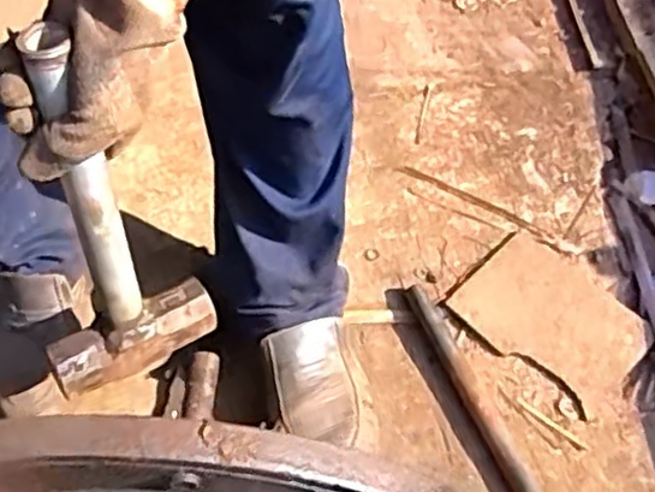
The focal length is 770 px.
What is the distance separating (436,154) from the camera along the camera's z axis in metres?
1.01

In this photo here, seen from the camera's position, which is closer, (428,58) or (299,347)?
(299,347)

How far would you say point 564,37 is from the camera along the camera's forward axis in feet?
3.75

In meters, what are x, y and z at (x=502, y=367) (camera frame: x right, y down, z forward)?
(0.195, 0.134, 0.865)

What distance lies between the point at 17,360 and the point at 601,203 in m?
0.71

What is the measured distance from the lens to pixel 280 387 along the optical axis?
0.73m

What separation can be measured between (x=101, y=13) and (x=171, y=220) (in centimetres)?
52.2

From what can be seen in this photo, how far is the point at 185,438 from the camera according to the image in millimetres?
363

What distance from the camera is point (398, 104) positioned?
3.479 ft

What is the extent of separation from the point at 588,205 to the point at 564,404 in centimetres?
27.2

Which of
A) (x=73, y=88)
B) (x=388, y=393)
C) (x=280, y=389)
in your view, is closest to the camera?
(x=73, y=88)

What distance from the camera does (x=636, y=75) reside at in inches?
41.89

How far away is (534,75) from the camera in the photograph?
1089mm

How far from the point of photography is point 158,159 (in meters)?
0.98

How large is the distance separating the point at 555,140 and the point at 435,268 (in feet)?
0.88

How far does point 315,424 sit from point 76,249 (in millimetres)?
311

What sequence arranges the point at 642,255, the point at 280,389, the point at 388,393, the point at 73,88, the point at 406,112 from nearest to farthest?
the point at 73,88, the point at 280,389, the point at 388,393, the point at 642,255, the point at 406,112

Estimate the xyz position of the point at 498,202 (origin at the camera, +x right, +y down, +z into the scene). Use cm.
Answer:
(21.6, -5.5, 97.2)

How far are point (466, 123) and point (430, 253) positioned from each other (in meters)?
0.21

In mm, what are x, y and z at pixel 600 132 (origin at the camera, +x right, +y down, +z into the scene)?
(376, -156, 1052)

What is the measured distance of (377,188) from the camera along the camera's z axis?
971mm

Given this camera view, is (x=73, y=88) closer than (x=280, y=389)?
Yes

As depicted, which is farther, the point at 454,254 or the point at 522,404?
the point at 454,254
